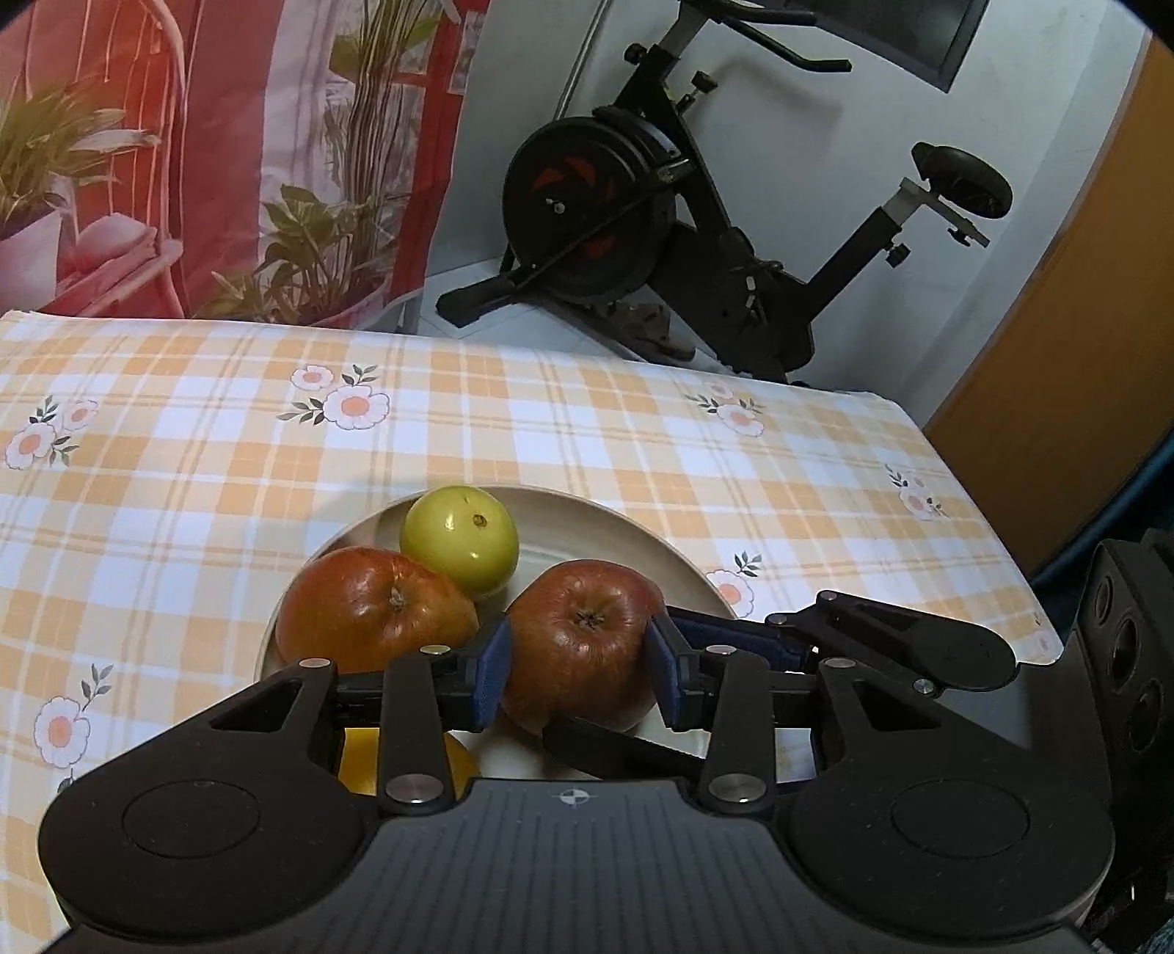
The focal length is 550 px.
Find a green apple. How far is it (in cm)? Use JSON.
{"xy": [458, 531], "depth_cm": 19.9}
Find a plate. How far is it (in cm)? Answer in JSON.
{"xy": [560, 528], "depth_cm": 25.0}
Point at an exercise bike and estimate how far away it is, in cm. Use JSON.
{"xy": [593, 187], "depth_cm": 110.2}
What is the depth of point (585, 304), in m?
1.320
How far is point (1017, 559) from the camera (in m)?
0.670
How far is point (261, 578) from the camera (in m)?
0.206
